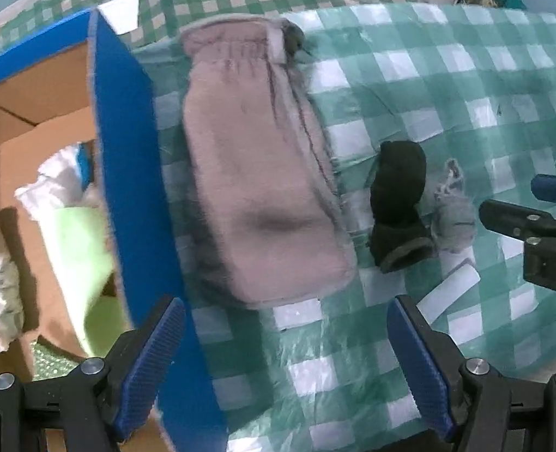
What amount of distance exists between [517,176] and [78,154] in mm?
383

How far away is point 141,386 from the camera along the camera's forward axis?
0.257 ft

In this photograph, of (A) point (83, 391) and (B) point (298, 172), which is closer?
(A) point (83, 391)

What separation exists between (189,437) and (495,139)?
334mm

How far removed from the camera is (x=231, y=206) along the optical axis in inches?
8.17

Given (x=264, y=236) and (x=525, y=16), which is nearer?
(x=264, y=236)

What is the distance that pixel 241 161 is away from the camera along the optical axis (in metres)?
0.207

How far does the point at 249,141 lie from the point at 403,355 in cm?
15.6

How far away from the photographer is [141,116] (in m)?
0.212

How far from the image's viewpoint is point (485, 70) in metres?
0.257

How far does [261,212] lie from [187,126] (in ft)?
0.239

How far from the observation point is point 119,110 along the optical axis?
6.63 inches

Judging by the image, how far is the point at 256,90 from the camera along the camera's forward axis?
0.656 feet

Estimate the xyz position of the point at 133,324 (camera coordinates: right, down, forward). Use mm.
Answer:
(-64, 44, 134)

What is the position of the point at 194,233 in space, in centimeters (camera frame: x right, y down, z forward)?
(-5.6, 0.5, 22.2)

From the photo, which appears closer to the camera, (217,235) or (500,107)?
(217,235)

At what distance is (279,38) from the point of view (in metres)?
0.180
